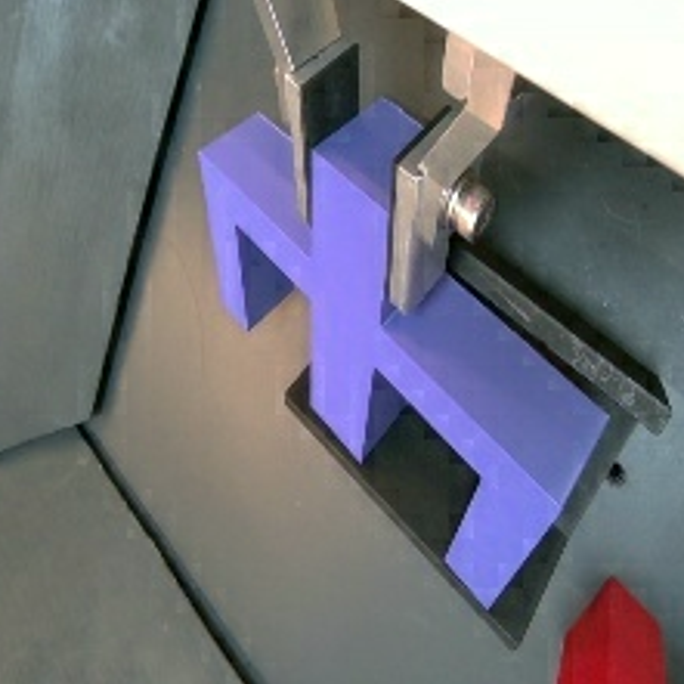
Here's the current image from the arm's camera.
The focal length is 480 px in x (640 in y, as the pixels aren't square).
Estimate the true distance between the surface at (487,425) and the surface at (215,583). 231 millimetres
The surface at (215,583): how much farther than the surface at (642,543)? 119 millimetres
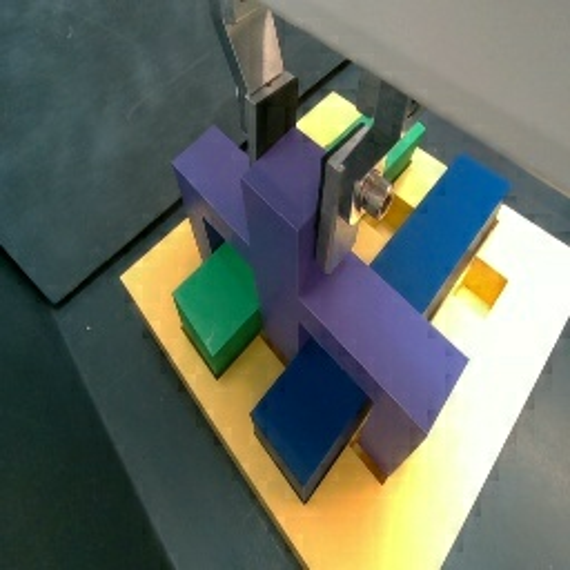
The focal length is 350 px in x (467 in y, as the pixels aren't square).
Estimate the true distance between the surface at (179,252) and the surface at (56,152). 143 millimetres
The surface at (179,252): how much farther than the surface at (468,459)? 76 millimetres
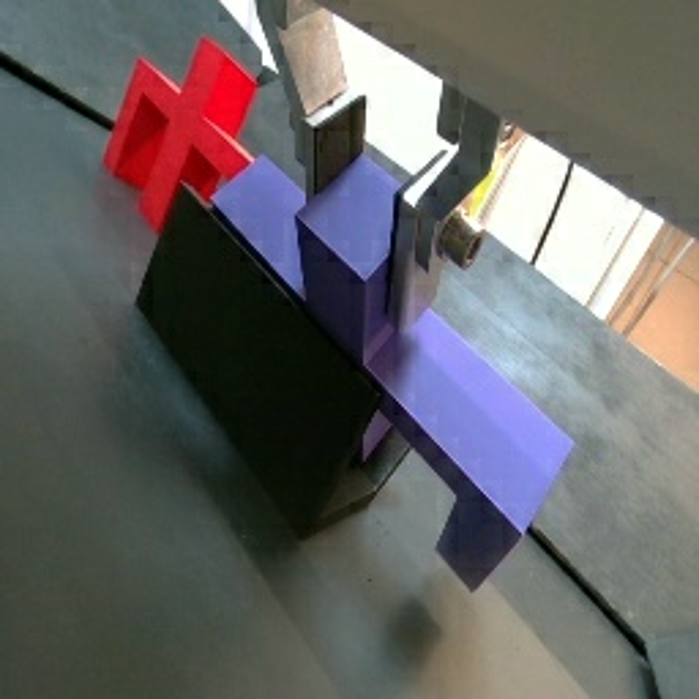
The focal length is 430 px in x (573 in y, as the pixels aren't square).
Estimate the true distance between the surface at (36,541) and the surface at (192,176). 239 millimetres
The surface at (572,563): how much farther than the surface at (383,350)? 161 millimetres
